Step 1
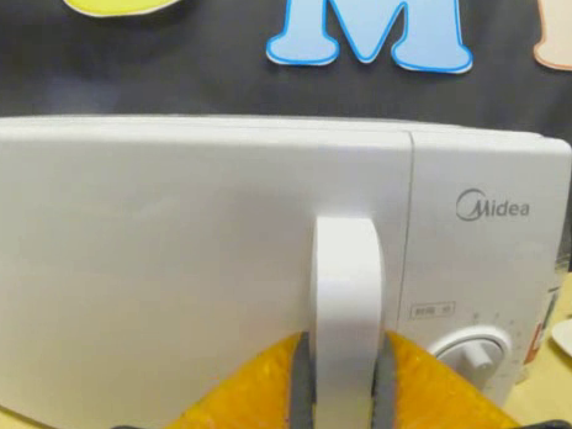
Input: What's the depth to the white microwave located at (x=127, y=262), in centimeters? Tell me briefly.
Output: Maybe 15.7 cm.
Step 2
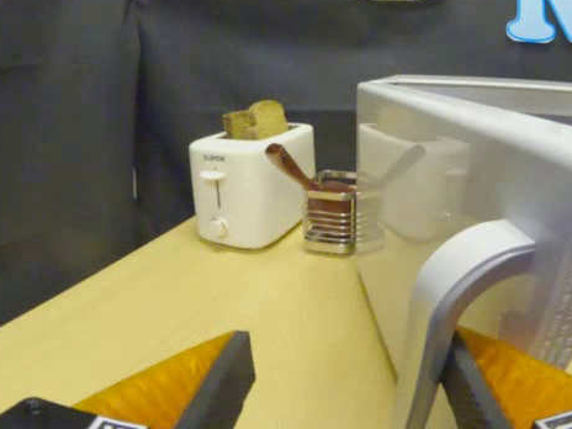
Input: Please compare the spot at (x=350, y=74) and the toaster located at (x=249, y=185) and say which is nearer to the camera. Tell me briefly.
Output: Should be the toaster located at (x=249, y=185).
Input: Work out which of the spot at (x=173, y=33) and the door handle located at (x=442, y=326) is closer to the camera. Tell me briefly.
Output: The door handle located at (x=442, y=326) is closer to the camera.
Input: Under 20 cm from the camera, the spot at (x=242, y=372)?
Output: yes
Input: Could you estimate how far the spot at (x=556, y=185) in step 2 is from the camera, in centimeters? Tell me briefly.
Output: That's 10.2 cm.
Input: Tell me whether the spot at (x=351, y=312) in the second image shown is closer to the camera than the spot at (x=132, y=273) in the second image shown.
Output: yes
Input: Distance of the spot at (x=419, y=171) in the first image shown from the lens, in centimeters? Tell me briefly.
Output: The depth is 13.7 cm.
